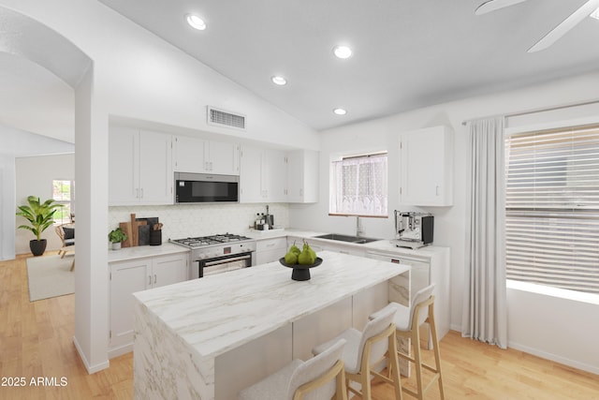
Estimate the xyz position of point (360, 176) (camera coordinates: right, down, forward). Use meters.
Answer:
(0.94, -0.36, 4.48)

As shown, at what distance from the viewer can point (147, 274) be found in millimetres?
2980

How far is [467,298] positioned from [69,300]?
5.40 meters

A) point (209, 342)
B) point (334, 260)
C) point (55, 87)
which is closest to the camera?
point (209, 342)

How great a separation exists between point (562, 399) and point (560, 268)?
4.14 feet

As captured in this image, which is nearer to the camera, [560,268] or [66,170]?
[560,268]

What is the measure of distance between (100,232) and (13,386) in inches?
53.6

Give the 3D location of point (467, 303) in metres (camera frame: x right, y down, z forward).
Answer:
(1.83, 1.12, 3.18)

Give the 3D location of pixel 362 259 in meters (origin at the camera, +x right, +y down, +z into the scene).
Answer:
(0.55, 0.52, 2.54)

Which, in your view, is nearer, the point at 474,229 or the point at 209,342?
the point at 209,342

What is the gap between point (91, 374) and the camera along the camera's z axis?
254 cm

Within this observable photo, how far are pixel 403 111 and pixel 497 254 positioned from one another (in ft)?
6.57

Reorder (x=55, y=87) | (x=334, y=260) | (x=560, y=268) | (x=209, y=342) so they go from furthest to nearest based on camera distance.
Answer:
(x=55, y=87) → (x=560, y=268) → (x=334, y=260) → (x=209, y=342)

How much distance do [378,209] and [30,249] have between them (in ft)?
28.5

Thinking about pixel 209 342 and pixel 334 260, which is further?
pixel 334 260

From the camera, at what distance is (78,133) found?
2.92 metres

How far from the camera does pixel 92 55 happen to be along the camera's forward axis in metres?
2.54

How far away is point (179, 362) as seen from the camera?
1.28m

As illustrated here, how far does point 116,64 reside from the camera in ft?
8.93

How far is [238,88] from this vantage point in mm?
3770

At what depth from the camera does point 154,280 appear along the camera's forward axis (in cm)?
303

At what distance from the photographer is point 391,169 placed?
3.95 m

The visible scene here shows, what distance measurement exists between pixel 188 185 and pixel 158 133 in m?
0.68
